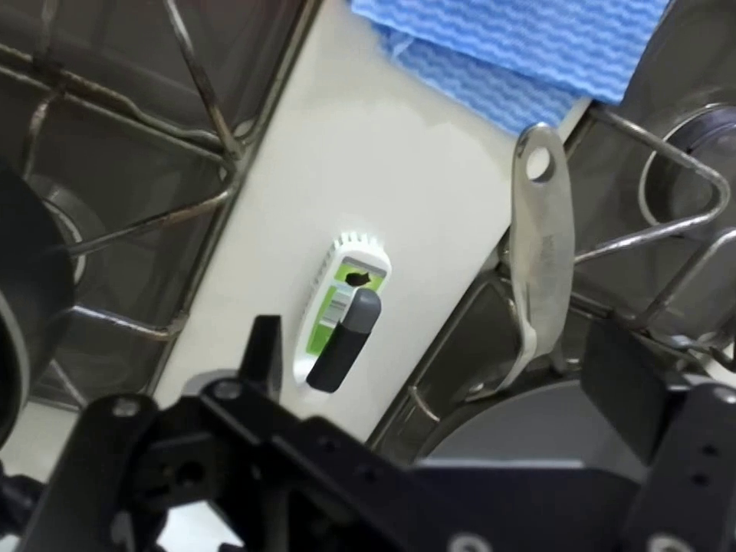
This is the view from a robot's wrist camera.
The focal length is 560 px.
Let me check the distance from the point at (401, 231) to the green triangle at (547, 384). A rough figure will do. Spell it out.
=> Not in view
Let me know the depth of the point at (175, 391). A rough figure will do. Spell it out.
=> Forty centimetres
Locate the green-and-white brush with one point.
=> (322, 326)
Give me the depth of the point at (478, 320). A rough figure will do. Spell it out.
=> Forty-one centimetres
How distant is the white stovetop at (399, 176) from the point at (382, 392)? A rough figure will do. Spell it out.
=> Seventeen centimetres
